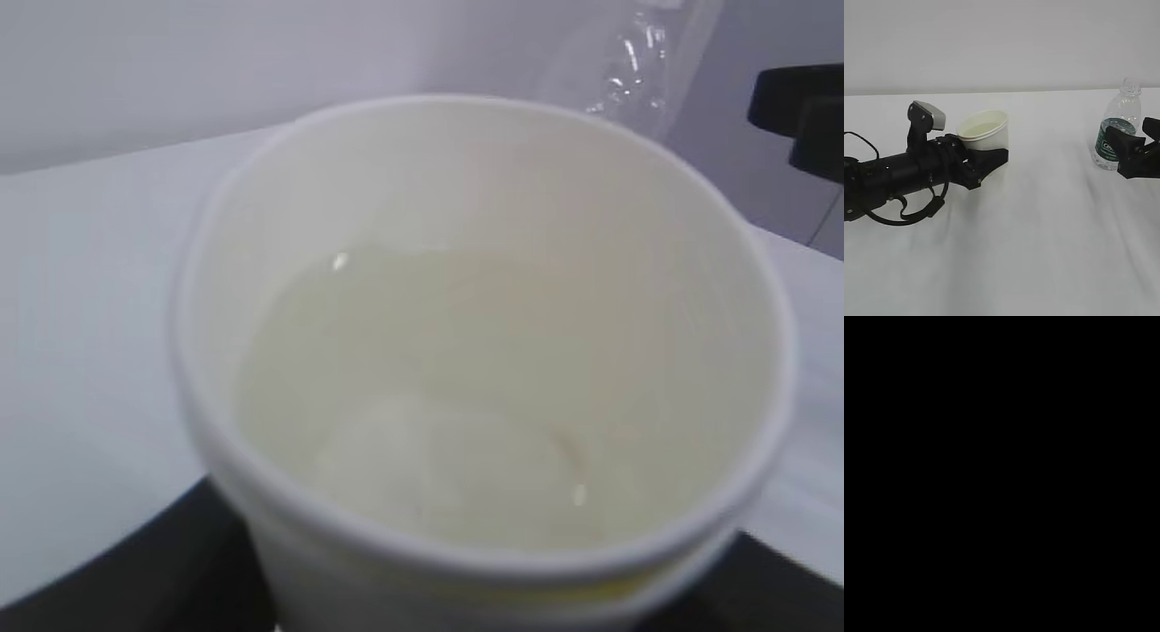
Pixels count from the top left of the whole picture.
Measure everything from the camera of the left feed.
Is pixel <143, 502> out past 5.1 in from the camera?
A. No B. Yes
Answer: B
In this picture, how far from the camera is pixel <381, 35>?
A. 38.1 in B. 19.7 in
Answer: B
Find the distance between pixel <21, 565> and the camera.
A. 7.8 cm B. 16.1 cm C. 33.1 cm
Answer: B
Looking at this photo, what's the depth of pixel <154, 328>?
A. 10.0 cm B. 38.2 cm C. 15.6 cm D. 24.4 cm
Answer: D
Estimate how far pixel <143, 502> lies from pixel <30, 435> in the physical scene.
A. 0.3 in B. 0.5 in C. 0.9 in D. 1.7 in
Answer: D
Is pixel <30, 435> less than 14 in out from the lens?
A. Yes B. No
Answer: A
